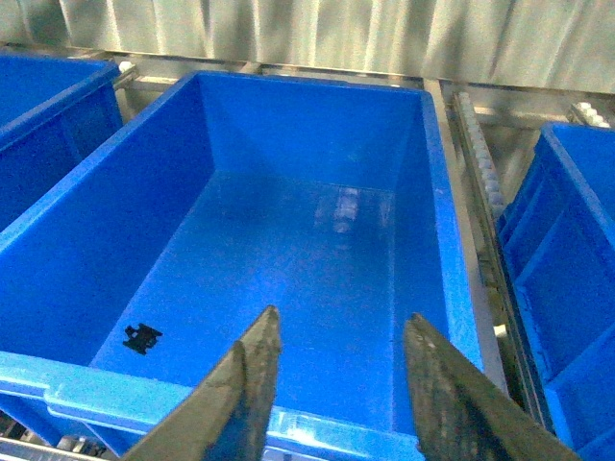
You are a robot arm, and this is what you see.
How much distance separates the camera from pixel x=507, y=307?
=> 45.9 centimeters.
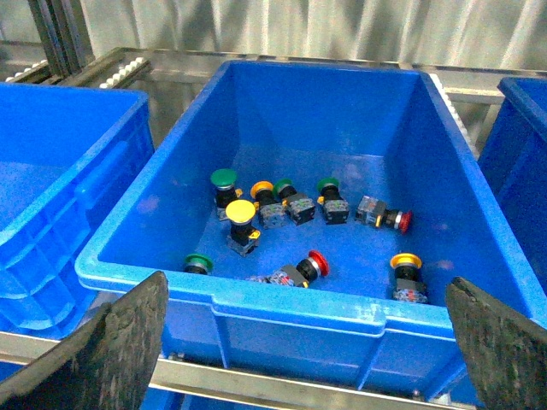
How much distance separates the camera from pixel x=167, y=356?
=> 35.6 centimeters.
